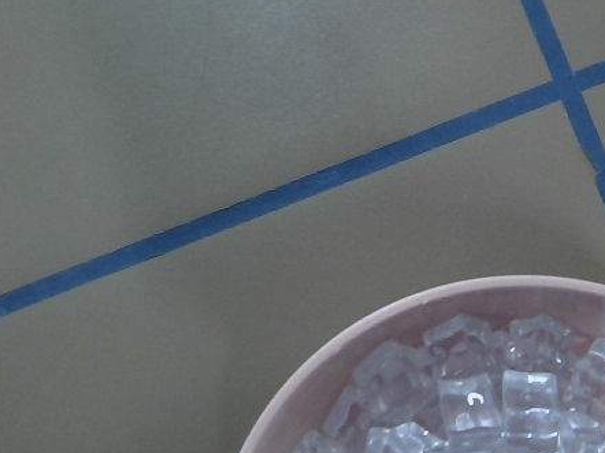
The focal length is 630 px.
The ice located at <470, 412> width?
2.0 cm
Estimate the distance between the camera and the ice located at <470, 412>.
24.0 cm
